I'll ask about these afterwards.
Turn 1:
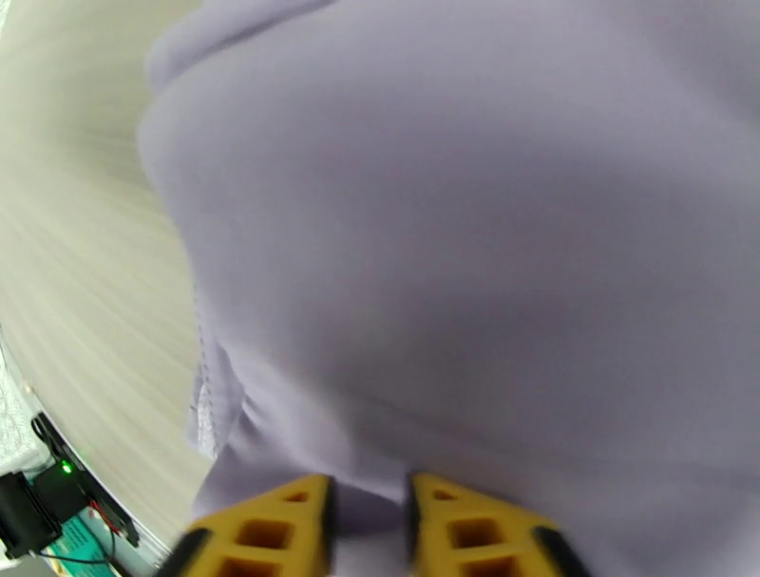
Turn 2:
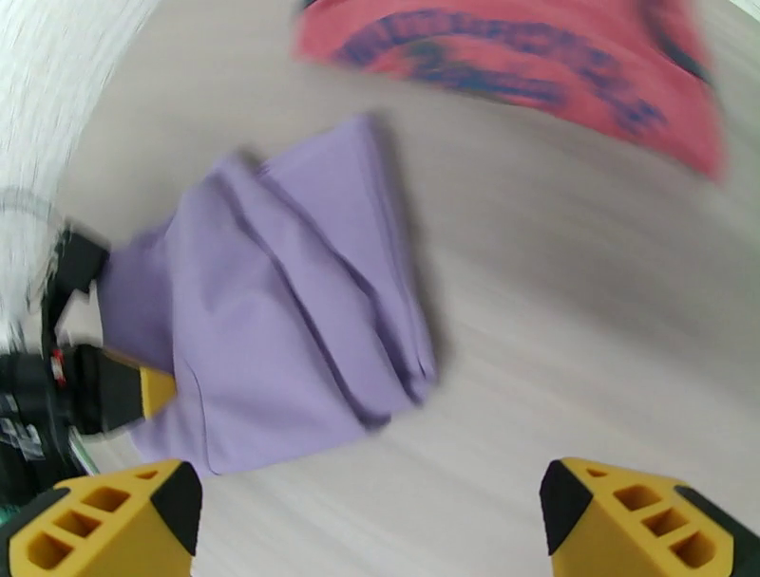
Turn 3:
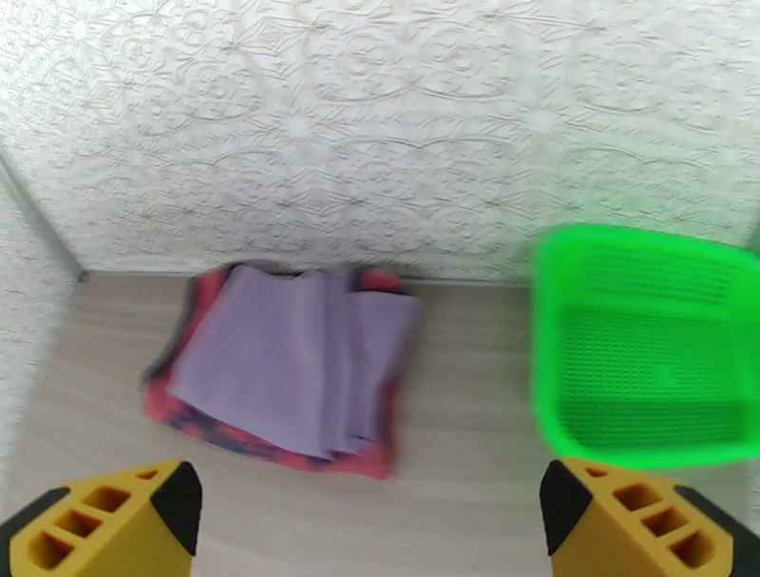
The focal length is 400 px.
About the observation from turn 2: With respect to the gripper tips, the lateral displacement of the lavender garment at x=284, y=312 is 6 centimeters left.
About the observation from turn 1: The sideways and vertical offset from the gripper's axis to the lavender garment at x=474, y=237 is 2 centimeters right and 6 centimeters up.
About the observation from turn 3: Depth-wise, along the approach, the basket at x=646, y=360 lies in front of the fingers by 24 centimeters.
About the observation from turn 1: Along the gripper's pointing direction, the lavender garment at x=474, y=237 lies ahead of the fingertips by 1 centimeter.
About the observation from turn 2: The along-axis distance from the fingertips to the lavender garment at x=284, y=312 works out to 14 centimeters.
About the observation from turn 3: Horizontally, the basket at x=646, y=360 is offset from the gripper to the right.
